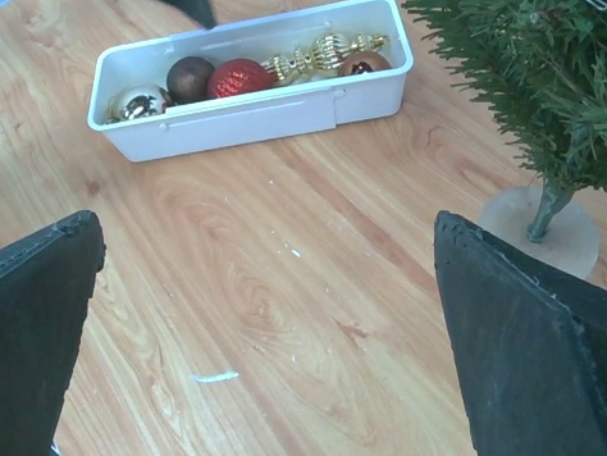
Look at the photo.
Which way should the gripper move sideways to bump into the dark brown ball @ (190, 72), right or left, from the camera's view? left
If the image gets a direction arrow showing which way the dark brown ball must move to reach the gripper, does it point left or right? right
